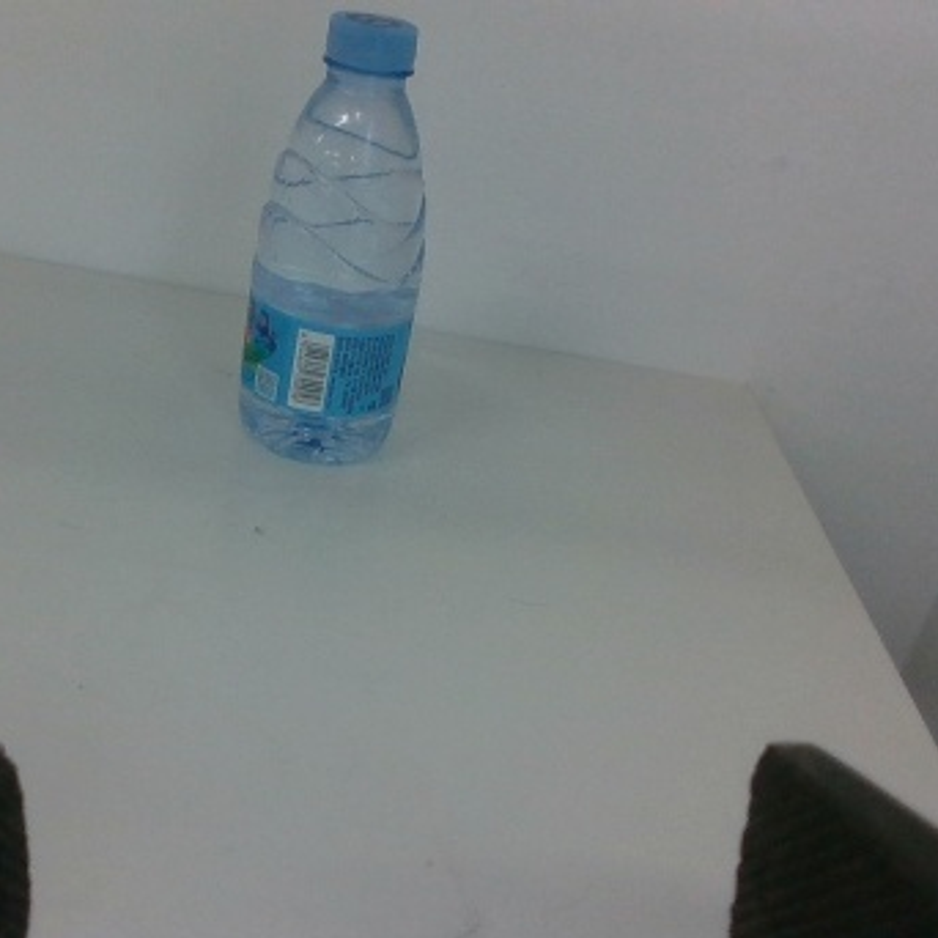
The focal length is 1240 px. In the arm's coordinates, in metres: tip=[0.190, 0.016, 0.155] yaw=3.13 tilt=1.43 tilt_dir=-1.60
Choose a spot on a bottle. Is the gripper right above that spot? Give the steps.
Bottle: at (341, 220)
Going straight down, the gripper lands: below the image
Error right in the image ~ 0.003 m
Error up in the image ~ 0.350 m
Image right, in the arm's axes = (cos(yaw), sin(yaw)) = (cos(3.13), sin(3.13)) = (-1.000, 0.012)
Image up, in the arm's axes = (-sin(yaw), cos(yaw)) = (-0.012, -1.000)
Move = error right * image right + error up * image up = 0.003 * (-1.000, 0.012) + 0.350 * (-0.012, -1.000) = (-0.007, -0.350) m
New position = tip + move = (0.190, 0.016) + (-0.007, -0.350) = (0.183, -0.334) m
Distance to move = sqrt((-0.007)**2 + (-0.350)**2) = 0.350 m
Lined up (within 0.02 m)? 0.350 >= 0.02, so no
